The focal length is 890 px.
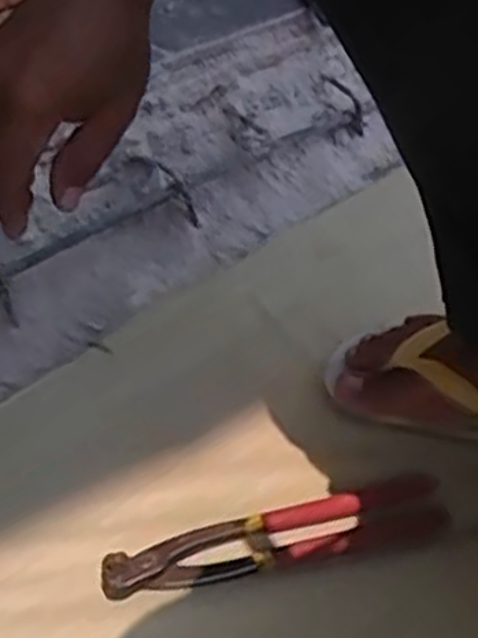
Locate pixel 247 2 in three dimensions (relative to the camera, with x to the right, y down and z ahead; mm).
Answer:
(9, -363, 986)

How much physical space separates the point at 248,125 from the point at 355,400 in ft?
1.10

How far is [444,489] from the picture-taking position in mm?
629

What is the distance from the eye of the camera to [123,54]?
0.43 m

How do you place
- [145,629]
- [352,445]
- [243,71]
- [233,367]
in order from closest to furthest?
[145,629] → [352,445] → [233,367] → [243,71]

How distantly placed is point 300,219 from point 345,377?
0.773 ft

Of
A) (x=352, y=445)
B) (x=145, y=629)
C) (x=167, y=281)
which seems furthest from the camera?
(x=167, y=281)

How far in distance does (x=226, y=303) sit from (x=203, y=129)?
18.8cm

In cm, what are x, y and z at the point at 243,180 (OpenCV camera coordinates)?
(0.4, -13.7, 86.7)

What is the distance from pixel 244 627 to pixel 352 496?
112mm

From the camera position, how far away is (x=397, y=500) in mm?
627

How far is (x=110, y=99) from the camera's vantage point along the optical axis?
1.432 ft

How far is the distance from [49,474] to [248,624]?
0.608 ft

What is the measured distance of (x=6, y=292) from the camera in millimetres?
731

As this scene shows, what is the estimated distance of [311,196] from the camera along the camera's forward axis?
894mm

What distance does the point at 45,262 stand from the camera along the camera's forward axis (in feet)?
2.45

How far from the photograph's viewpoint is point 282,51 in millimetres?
923

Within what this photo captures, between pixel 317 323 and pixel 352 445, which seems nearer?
pixel 352 445

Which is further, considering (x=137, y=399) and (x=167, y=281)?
(x=167, y=281)

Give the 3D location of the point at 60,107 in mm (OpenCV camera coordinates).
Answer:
(-86, -102, 421)

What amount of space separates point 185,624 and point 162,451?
5.61 inches

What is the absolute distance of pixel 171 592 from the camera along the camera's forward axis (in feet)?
1.89
